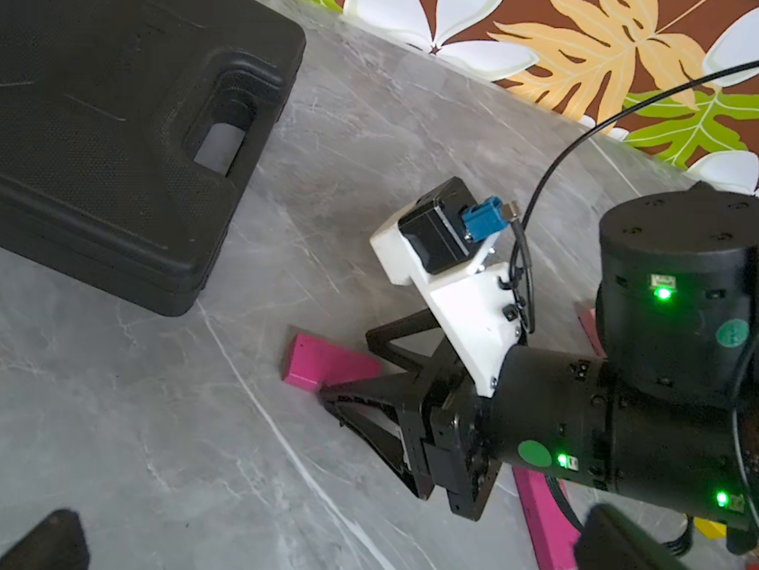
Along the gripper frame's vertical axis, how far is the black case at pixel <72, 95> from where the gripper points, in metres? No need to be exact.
up 0.03 m
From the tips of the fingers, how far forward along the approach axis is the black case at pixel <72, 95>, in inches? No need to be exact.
about 9 in
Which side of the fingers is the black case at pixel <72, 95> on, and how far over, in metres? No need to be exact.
left 0.14 m
